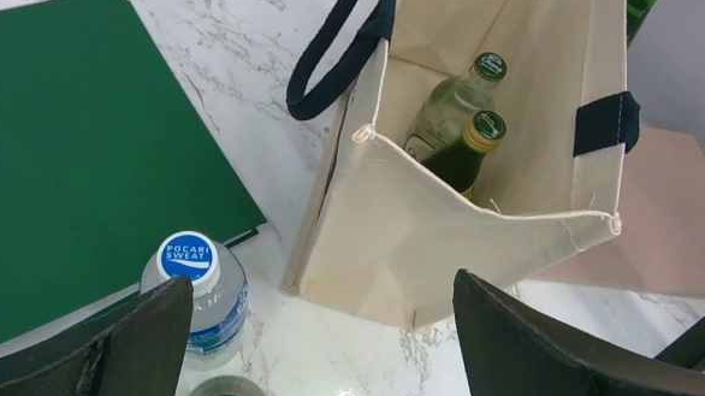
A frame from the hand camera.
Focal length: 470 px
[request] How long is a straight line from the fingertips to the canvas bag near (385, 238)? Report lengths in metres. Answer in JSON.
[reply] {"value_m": 0.152}
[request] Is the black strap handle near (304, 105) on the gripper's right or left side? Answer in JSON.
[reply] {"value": "left"}
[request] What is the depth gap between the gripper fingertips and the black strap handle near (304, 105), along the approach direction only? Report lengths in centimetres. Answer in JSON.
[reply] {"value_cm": 17.7}
